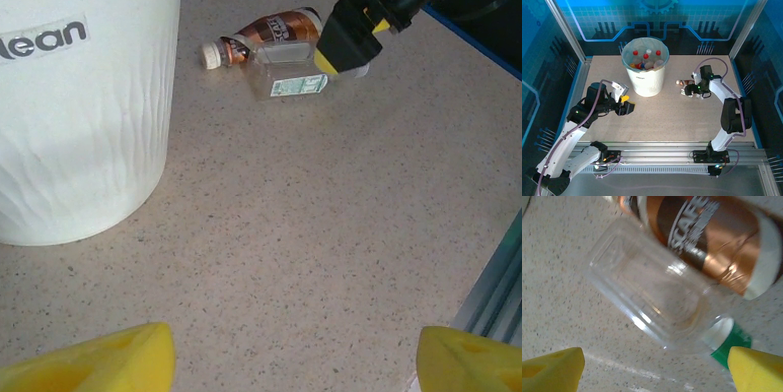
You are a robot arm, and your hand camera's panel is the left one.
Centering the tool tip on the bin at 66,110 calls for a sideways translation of 13.3 cm to the left.
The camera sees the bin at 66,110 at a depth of 22.6 cm.
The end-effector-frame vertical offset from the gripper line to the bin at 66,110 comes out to 1.6 cm up.
